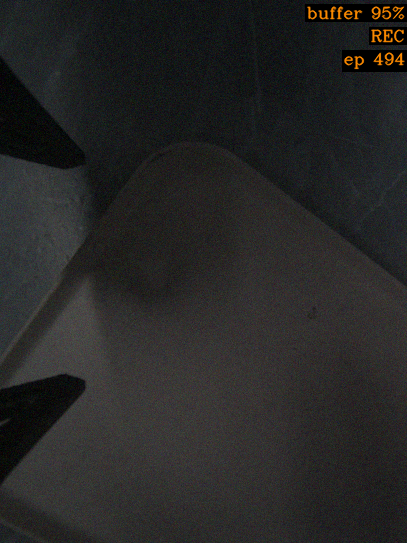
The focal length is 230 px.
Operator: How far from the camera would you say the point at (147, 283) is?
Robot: about 13.5 centimetres
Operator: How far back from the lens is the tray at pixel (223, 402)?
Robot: about 14.5 centimetres
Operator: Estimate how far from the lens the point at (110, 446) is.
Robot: about 14.9 centimetres
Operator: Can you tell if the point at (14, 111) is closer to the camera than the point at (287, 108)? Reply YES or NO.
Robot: YES
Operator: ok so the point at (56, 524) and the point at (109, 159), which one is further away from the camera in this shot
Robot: the point at (56, 524)
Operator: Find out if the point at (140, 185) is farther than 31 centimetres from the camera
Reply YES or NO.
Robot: NO
